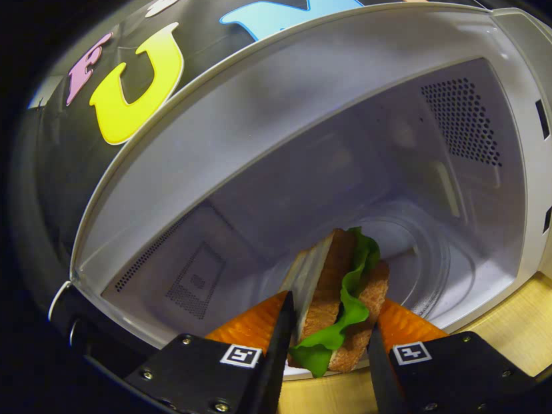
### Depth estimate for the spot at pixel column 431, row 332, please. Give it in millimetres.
57 millimetres

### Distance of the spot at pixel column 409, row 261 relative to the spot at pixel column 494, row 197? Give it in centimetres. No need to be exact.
11 centimetres

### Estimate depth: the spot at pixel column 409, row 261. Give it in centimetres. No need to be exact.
17 centimetres

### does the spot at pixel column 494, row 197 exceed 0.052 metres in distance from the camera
Yes

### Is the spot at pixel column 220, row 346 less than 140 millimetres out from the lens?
Yes

